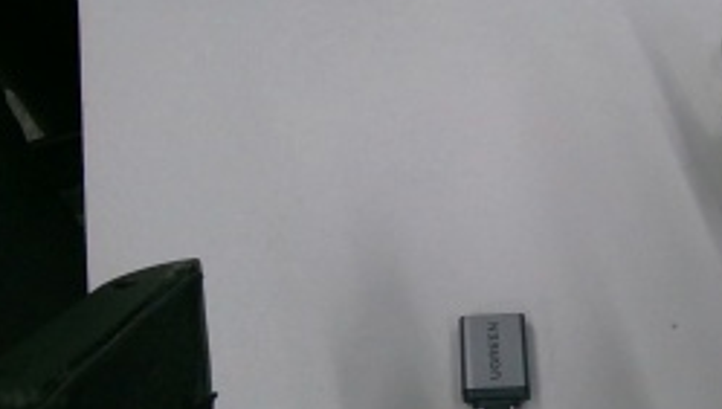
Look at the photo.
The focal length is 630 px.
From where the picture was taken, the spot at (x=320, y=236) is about 15.8 centimetres away.
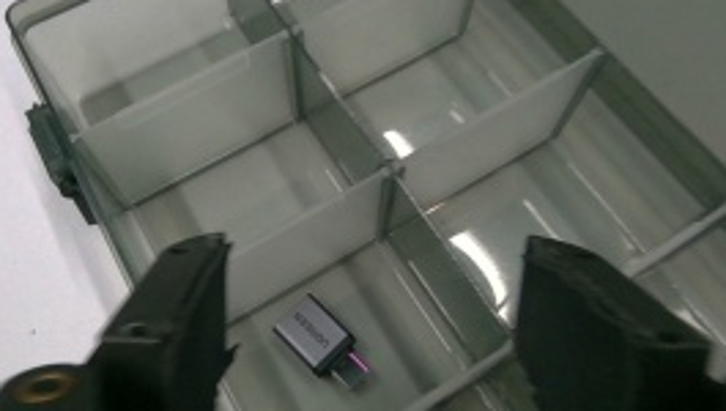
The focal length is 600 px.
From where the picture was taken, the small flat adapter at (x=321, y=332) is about 15.8 centimetres away.
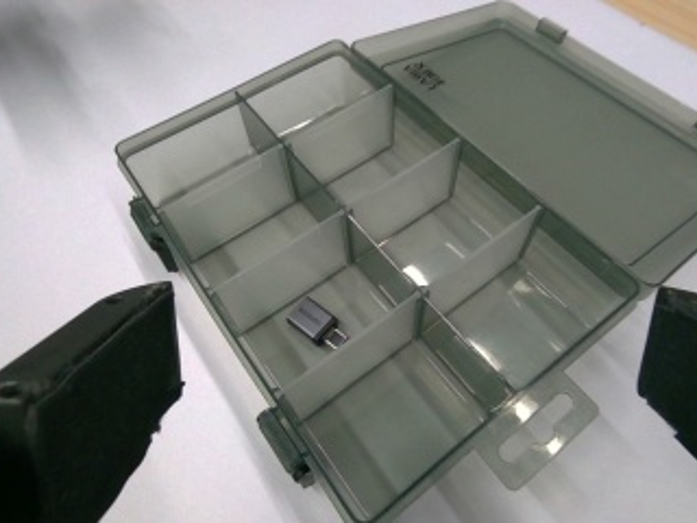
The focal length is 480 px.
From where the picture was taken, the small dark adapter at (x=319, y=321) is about 20.6 centimetres away.
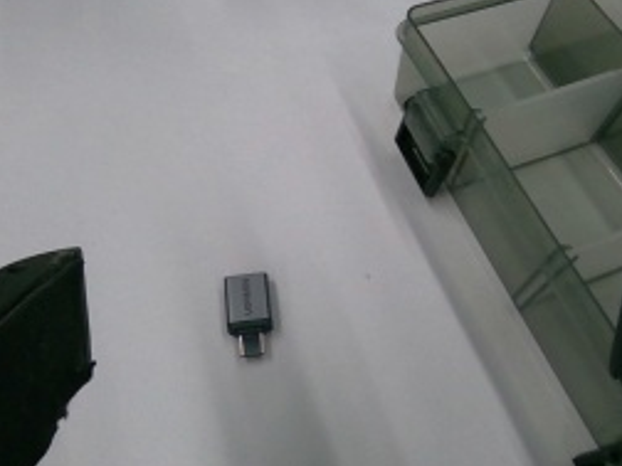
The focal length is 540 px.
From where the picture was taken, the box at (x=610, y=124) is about 19.5 centimetres away.
